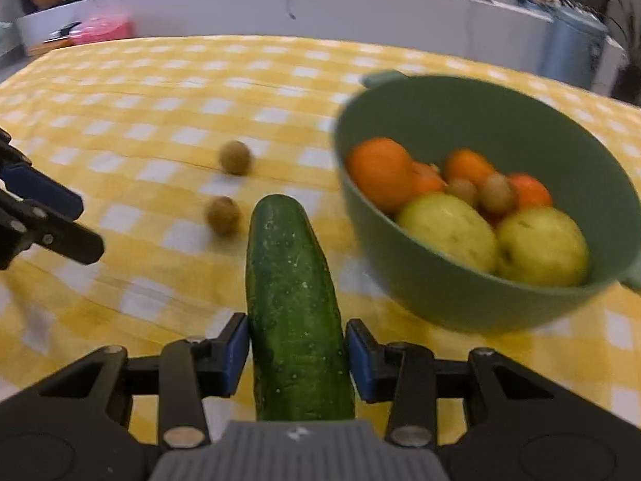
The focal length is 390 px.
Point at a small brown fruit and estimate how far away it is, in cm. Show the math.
Position in the image: (222, 213)
Edges: (218, 234), (226, 197)
Size in pixels = √((226 - 218)² + (234 - 197)²) = 38 px
Physical size ≈ 2.6 cm
Distance from the camera = focal length × physical size / size in pixels = 390 × 2.6 / 38 = 26.7 cm
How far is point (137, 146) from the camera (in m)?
0.342
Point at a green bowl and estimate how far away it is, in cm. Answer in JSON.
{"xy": [435, 117], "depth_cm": 27.0}
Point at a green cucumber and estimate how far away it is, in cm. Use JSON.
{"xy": [300, 358], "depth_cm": 12.0}
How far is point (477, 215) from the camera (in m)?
0.191
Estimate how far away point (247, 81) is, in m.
0.429
